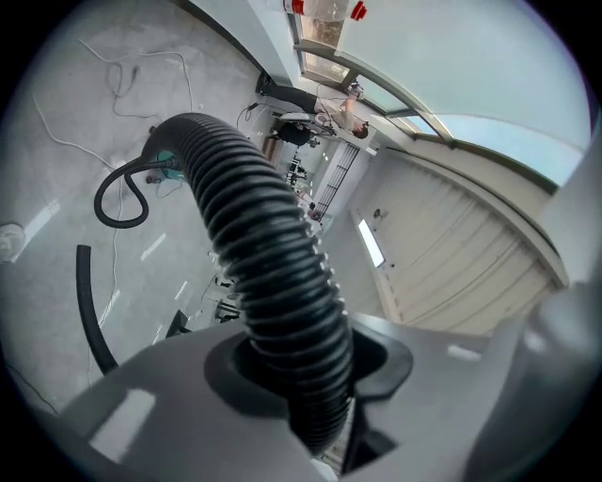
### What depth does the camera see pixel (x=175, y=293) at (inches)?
48.5

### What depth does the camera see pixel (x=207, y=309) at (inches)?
95.8

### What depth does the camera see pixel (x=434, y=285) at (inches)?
52.2

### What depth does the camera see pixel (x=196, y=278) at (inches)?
67.1

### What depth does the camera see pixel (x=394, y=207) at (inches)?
94.5

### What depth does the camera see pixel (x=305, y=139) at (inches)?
105.7

